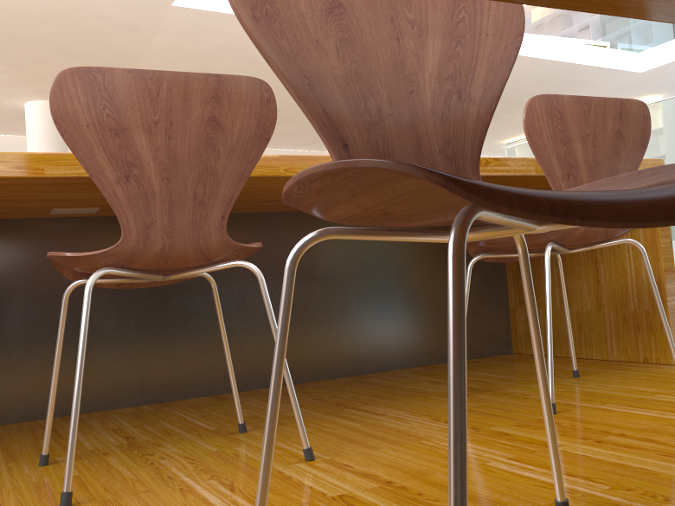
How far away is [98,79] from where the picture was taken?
4.13 ft

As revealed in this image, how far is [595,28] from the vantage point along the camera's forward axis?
10.5 meters

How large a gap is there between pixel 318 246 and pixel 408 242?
0.35 metres

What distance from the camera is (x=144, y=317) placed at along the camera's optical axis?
2278 millimetres

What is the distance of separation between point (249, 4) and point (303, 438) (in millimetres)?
828

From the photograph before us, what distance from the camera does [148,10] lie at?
21.1ft

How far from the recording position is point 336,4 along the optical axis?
85cm

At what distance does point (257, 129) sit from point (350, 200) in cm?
80

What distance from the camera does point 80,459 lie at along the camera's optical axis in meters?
1.55

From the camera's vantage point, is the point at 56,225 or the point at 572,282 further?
the point at 572,282

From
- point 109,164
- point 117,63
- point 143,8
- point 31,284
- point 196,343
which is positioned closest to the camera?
point 109,164

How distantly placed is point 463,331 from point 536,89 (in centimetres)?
882

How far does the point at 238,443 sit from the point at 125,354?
789mm

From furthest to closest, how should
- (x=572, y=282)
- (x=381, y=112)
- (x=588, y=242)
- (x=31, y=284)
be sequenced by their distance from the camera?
(x=572, y=282), (x=31, y=284), (x=588, y=242), (x=381, y=112)

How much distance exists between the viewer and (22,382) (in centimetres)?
212

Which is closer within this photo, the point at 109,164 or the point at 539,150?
the point at 109,164

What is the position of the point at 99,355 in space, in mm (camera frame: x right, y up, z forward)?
(-678, -294, 2216)

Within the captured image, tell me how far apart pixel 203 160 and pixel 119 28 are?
596 centimetres

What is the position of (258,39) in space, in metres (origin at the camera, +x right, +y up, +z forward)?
(-0.08, 0.22, 0.78)

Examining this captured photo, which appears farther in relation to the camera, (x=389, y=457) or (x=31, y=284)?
(x=31, y=284)

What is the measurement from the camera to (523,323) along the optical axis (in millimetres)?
2794

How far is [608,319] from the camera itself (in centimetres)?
242

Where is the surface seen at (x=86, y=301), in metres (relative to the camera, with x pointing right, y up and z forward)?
(-0.41, -0.08, 1.25)
